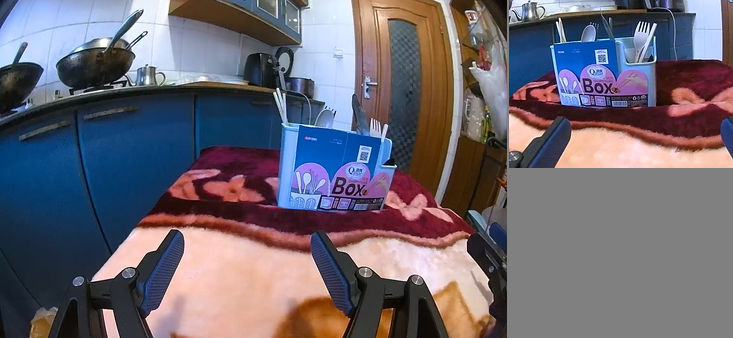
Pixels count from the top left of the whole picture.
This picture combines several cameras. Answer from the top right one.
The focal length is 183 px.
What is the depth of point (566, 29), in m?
0.743
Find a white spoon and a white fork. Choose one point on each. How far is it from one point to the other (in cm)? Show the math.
White spoon: at (589, 33), depth ≈ 33.7 cm
White fork: at (641, 38), depth ≈ 33.2 cm
Gap in the image plane ≈ 10.3 cm
Depth gap = 33.7 − 33.2 = 0.5 cm
Straight-line distance = √(gap in the image plane² + depth gap²) = √(10.3² + 0.5²) = 10.3 cm
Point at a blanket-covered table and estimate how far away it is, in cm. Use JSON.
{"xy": [644, 150], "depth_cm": 18.9}
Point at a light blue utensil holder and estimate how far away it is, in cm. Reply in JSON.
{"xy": [647, 71], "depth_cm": 29.2}
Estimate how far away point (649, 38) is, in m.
0.325
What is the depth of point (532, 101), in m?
0.327
